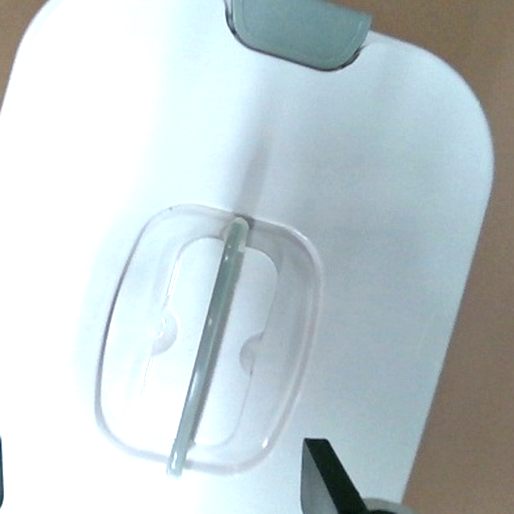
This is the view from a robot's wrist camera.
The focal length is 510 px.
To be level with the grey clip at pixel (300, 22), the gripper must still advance 0.078 metres.
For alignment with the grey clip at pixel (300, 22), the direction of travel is right.
